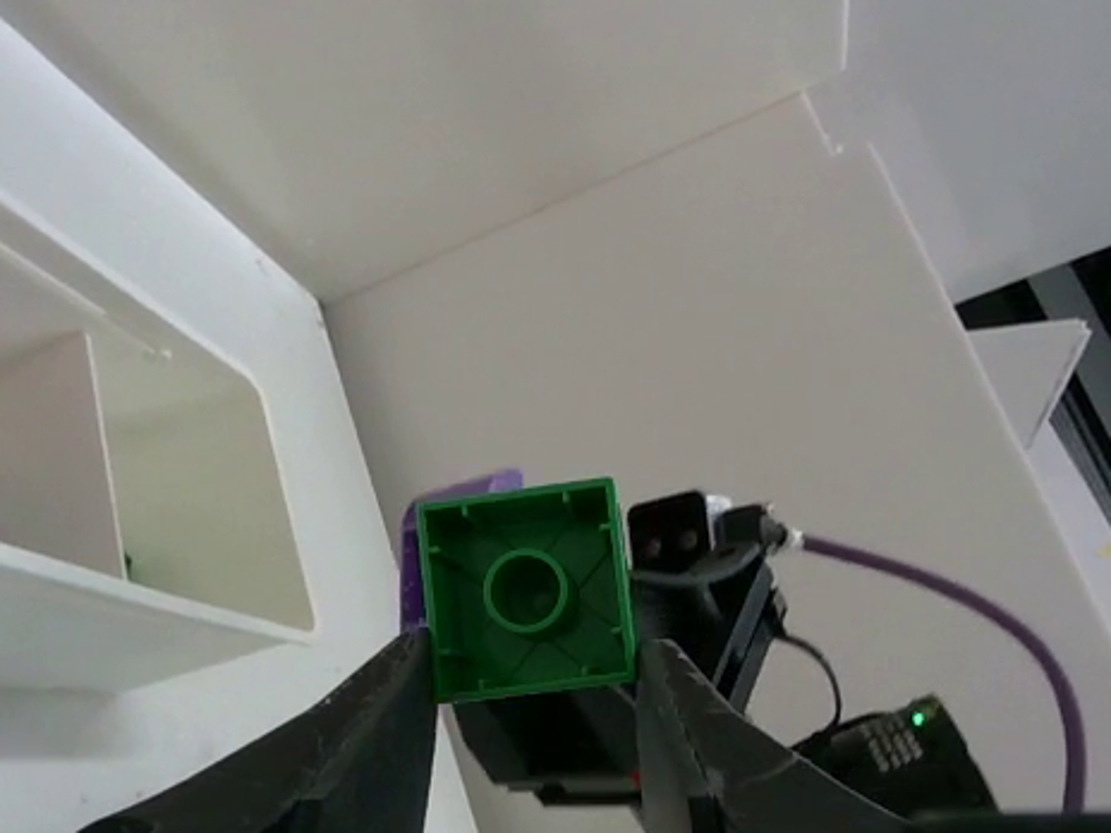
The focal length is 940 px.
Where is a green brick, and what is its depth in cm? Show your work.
Position in the image: (525, 575)
Edges: (514, 492), (539, 689)
Apparent size = √((539 − 514)² + (689 − 492)²) = 199 px
True size ≈ 3.2 cm
Distance from the camera = focal length × true size ÷ apparent size = 940 × 3.2 ÷ 199 = 15.1 cm
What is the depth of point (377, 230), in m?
0.859
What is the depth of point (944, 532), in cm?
78.9
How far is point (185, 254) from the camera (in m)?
0.654
